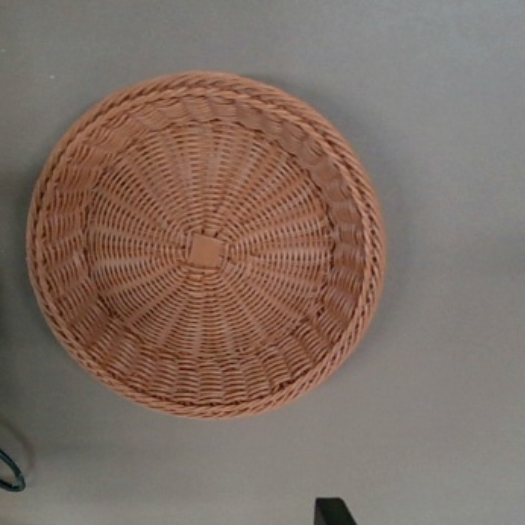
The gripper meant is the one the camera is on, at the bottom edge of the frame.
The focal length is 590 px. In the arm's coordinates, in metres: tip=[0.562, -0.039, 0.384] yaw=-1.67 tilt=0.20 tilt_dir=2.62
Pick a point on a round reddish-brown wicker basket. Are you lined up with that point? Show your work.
Round reddish-brown wicker basket: pixel (205, 243)
Going straight down, the gripper lands at: (240, 227)
Error right in the picture: about -0.031 m
Error up in the picture: about -0.014 m
Picture right, in the arm's axes = (cos(yaw), sin(yaw)) = (cos(-1.67), sin(-1.67)) = (-0.099, -0.995)
Picture up, in the arm's axes = (-sin(yaw), cos(yaw)) = (0.995, -0.099)
Move = error right * picture right + error up * picture up = -0.031 * (-0.099, -0.995) + (-0.014) * (0.995, -0.099) = (-0.011, 0.032) m
Goal = tip + move = (0.562, -0.039) + (-0.011, 0.032) = (0.551, -0.007) m
Length of the move = sqrt((-0.011)^2 + 0.032^2) = 0.034 m
Lined up (within 0.02 m)? 0.034 >= 0.02, so no
